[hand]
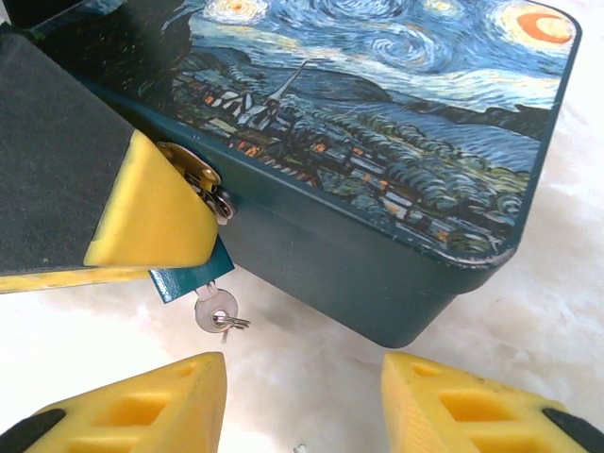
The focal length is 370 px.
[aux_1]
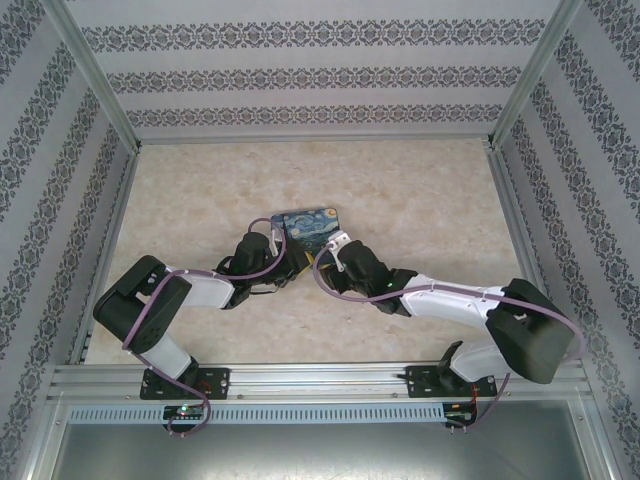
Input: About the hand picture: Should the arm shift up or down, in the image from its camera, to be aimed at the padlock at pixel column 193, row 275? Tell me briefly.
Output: In the picture, up.
